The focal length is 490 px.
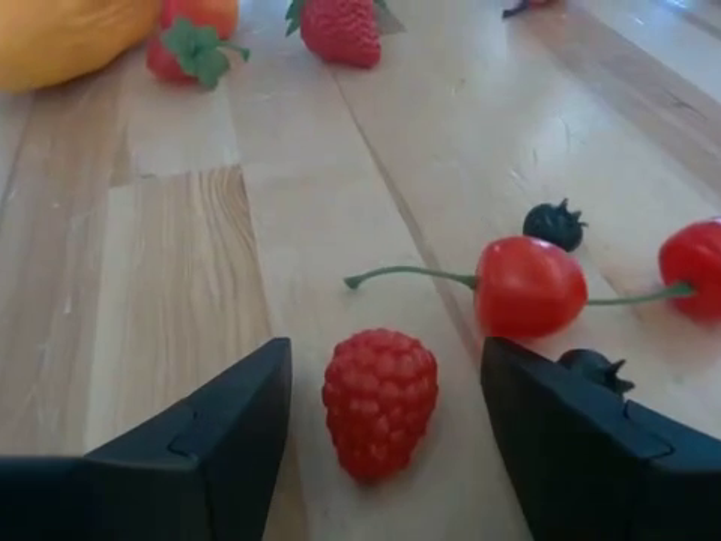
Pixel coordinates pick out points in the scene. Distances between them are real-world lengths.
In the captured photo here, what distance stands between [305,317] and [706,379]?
9.5 cm

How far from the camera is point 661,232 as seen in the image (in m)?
0.141

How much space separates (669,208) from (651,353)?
55 millimetres

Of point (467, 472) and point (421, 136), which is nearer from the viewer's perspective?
point (467, 472)

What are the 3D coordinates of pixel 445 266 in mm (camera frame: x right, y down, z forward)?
(23, -1, 134)

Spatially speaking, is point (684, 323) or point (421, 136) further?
point (421, 136)

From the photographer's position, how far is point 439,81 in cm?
19.7

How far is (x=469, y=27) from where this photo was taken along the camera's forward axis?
22.7 cm

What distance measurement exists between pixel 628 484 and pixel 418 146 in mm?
130

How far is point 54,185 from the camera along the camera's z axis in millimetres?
161

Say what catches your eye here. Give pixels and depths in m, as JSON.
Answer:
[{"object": "wooden counter", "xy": [47, 301], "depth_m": 0.130}, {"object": "twin cherries", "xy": [536, 289], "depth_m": 0.102}, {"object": "long orange fruit", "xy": [39, 36], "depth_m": 0.176}, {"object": "strawberry", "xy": [340, 30], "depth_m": 0.193}]

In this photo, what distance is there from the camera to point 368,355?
0.096 meters

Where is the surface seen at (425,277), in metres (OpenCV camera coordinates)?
(0.018, 0.002, 0.132)

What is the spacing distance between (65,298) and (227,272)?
4.4 centimetres

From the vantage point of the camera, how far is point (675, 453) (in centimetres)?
6.0

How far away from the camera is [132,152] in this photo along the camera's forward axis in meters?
0.171

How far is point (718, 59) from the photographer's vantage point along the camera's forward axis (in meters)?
0.203
